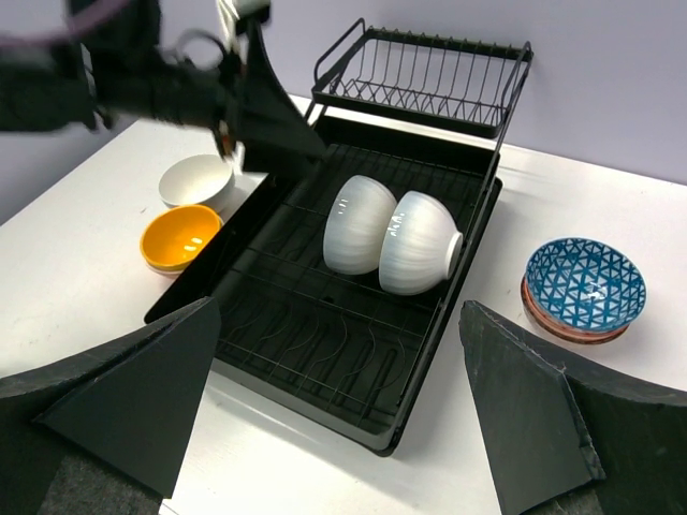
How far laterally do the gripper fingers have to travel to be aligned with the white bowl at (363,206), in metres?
0.016 m to the right
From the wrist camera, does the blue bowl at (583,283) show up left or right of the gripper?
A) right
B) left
A
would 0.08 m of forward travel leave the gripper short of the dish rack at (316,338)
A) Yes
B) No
A
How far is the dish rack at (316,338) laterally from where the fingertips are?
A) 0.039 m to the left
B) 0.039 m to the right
A
